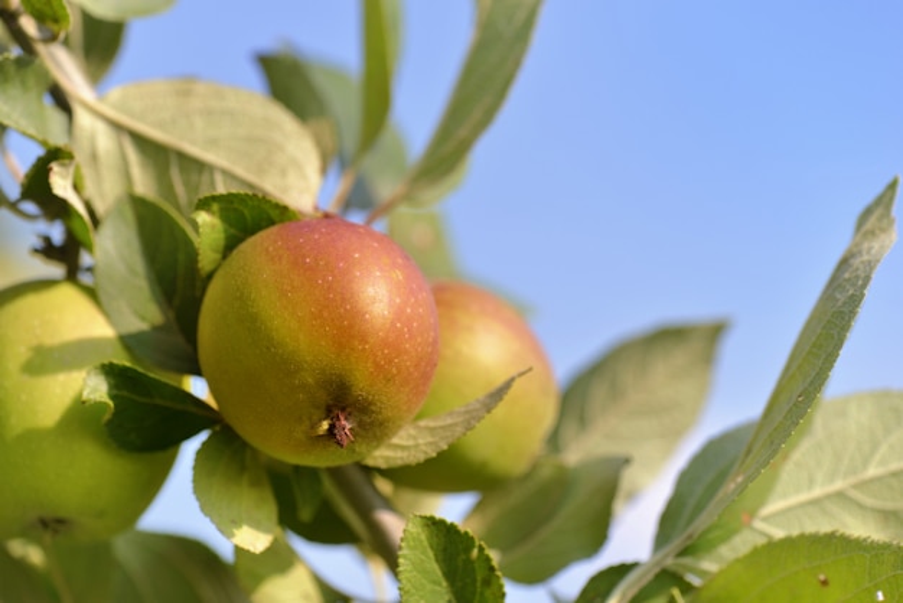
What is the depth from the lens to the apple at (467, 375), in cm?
70.3
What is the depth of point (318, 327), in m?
0.619
